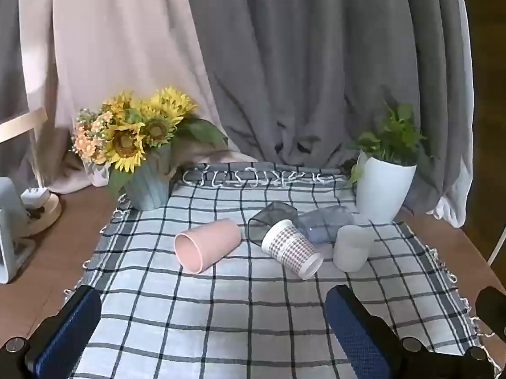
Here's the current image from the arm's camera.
If this photo were rotated a quarter turn counterclockwise, would the white cup at (350, 251) end up above or below the pink cup at (207, 243)?

above

If the gripper were directly over the patterned paper cup at (283, 241) but should be over the pink cup at (207, 243), which way should it shift to correct the error, right or left?

left

